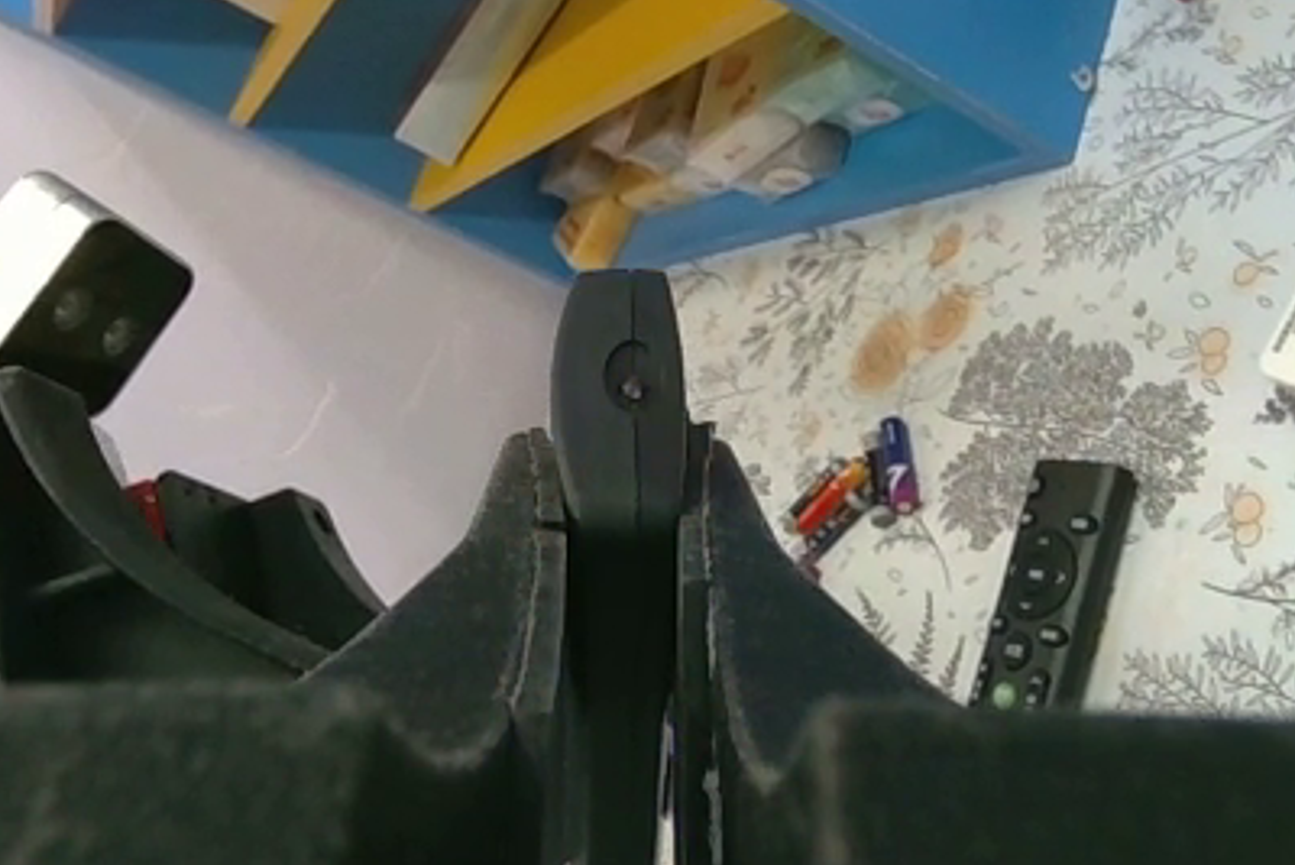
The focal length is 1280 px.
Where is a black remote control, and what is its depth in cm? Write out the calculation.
Pixel: (1057, 578)
Endpoints: (1009, 576), (1106, 602)
Apparent size = √((1106 - 1009)² + (602 - 576)²) = 100 px
True size ≈ 3.2 cm
Depth = focal length · true size / apparent size = 1280 · 3.2 / 100 = 41.0 cm
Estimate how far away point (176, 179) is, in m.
0.834
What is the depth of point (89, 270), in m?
0.266
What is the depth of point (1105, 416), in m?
0.428
